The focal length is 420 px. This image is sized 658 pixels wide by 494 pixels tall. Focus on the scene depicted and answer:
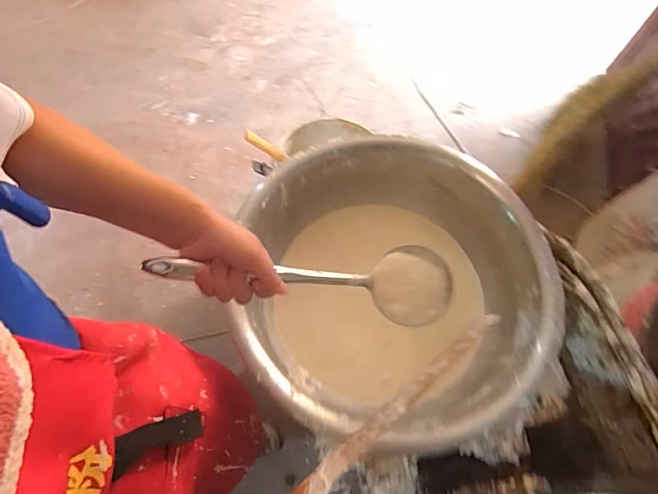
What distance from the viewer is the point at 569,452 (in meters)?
0.908

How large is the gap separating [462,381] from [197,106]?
1.558m

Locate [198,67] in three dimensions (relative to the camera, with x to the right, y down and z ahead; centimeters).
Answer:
(-59.7, -82.0, 188.8)

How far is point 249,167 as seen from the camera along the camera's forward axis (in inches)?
66.30

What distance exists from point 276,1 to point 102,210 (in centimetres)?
201.1

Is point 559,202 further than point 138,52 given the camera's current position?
No

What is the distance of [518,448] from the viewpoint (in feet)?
2.281

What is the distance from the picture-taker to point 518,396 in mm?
586

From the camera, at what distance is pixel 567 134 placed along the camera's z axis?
4.880ft

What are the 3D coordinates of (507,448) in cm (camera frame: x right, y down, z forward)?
(28.3, 32.0, 68.8)

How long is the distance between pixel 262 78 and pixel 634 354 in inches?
66.23

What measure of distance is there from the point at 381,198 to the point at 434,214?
0.106m

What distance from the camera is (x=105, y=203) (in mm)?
374

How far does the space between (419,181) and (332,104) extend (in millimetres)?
1157

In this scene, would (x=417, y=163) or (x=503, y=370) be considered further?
(x=417, y=163)

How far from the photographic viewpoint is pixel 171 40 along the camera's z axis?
1950mm

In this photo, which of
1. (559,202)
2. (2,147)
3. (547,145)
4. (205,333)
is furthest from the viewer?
(559,202)

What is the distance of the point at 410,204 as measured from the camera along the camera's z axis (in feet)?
2.727

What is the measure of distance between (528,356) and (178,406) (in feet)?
1.580

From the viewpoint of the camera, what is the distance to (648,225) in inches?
46.12

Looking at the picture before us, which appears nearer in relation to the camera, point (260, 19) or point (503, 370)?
point (503, 370)

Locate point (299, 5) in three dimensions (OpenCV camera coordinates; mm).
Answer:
(-144, -1156, 2013)

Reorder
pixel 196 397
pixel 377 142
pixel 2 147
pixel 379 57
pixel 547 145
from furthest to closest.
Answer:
1. pixel 379 57
2. pixel 547 145
3. pixel 377 142
4. pixel 196 397
5. pixel 2 147
